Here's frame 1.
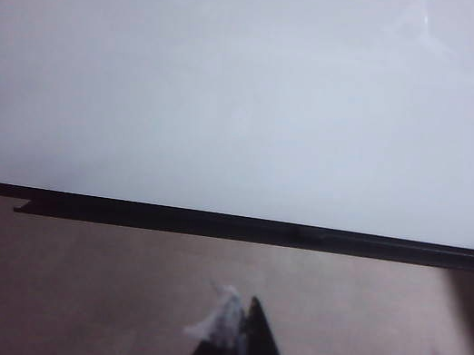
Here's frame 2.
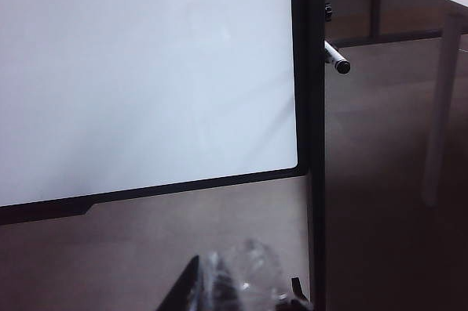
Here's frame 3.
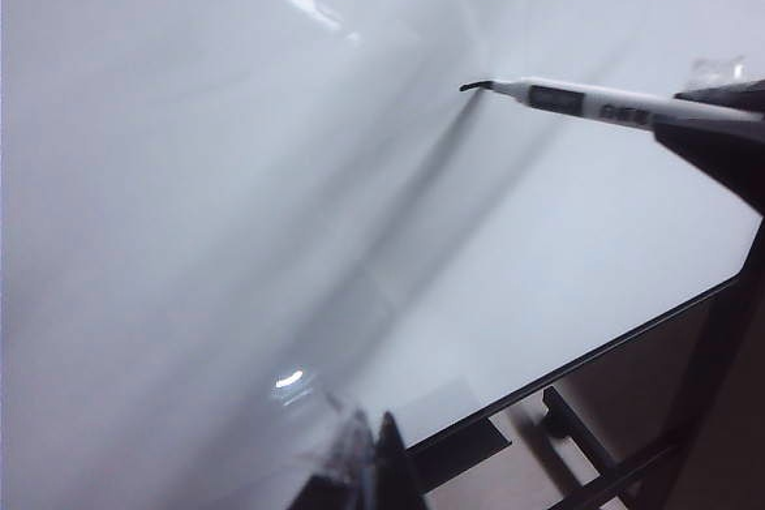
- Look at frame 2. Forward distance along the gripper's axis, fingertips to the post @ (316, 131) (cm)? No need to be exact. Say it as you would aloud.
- Thirty-six centimetres.
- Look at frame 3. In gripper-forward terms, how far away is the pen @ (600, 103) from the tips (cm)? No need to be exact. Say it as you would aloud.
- Eighteen centimetres.
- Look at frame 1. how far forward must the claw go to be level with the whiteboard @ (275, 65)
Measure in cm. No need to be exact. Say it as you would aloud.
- Thirty-two centimetres.
